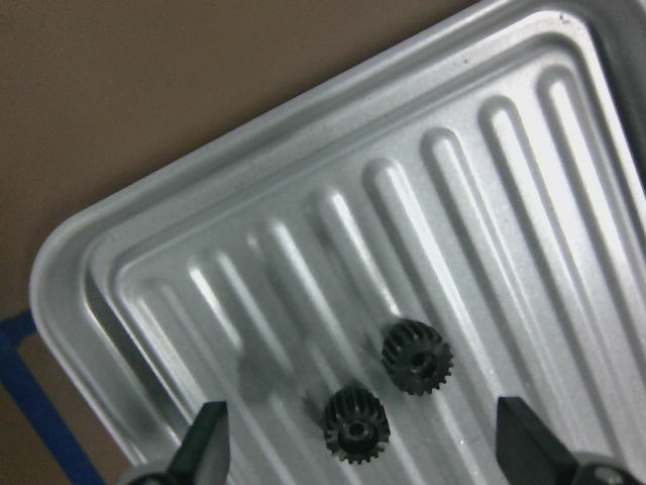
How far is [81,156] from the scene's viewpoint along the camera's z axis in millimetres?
140

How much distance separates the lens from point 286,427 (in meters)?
0.163

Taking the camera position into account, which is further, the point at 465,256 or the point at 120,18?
the point at 465,256

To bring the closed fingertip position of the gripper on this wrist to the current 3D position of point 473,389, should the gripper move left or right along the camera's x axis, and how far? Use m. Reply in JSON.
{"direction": "right", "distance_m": 0.041}

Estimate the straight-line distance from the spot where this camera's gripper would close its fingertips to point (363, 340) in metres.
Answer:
0.025

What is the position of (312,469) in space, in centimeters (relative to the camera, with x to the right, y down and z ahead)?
(-0.5, 8.1, 16.7)

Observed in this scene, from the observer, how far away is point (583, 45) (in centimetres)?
14.6

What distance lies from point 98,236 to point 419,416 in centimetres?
12.3

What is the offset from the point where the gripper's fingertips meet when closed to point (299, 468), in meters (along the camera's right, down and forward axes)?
(-0.021, 0.023, 0.007)

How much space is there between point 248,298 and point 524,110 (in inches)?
4.18

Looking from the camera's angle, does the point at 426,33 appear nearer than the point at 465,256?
Yes

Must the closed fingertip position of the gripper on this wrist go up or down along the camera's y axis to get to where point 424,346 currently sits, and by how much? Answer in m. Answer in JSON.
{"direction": "up", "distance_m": 0.025}

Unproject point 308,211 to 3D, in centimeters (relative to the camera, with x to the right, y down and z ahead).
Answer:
(-0.5, -1.0, 14.8)

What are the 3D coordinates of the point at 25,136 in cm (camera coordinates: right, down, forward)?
(-8.8, -3.1, 13.7)

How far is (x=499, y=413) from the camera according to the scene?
145mm

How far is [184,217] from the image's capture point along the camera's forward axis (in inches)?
5.68

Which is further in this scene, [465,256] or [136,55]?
[465,256]

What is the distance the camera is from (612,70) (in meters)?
0.149

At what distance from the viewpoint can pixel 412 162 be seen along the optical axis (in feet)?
0.486

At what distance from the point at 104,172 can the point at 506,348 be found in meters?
0.144

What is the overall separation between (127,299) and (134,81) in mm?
66

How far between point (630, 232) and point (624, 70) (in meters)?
0.054

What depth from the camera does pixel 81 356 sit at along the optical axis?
140 millimetres

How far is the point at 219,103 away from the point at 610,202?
0.132m

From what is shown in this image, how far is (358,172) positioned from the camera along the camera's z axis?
0.483 ft
